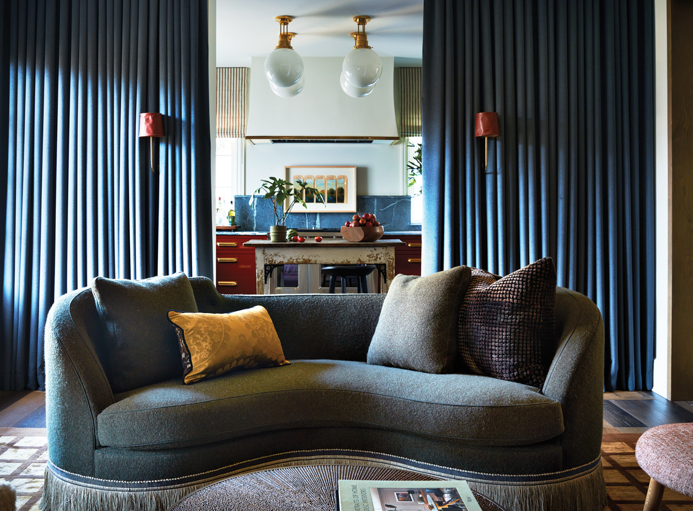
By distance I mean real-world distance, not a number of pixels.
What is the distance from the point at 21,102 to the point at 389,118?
3.53 metres

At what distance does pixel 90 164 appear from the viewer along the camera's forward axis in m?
3.67

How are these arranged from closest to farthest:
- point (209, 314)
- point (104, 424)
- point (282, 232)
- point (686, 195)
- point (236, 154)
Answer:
point (104, 424) < point (209, 314) < point (686, 195) < point (282, 232) < point (236, 154)

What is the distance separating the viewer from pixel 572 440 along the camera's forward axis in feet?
6.70

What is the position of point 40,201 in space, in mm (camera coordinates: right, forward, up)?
(-1949, 3681, 345)

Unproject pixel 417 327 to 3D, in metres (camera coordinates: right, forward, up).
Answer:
(0.28, 2.39, -0.29)

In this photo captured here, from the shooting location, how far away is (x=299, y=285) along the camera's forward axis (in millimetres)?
6109

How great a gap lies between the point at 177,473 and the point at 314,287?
13.6 ft

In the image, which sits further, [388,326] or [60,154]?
[60,154]

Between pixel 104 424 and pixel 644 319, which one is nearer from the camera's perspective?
pixel 104 424

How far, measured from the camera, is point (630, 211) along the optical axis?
378 centimetres

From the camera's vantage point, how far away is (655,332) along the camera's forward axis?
3.81 meters

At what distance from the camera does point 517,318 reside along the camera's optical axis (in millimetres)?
2230

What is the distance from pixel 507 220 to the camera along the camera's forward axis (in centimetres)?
380

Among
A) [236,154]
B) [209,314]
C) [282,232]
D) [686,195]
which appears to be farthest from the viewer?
[236,154]

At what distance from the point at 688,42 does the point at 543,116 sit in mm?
919

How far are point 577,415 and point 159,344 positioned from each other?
1544 millimetres

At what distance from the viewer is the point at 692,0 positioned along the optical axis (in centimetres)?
356

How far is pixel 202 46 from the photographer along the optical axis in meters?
3.69

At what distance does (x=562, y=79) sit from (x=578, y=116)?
10.2 inches

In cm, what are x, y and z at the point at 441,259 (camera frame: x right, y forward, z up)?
(61, 378, -2)

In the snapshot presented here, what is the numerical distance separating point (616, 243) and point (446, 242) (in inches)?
41.9

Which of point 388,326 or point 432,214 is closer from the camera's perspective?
point 388,326
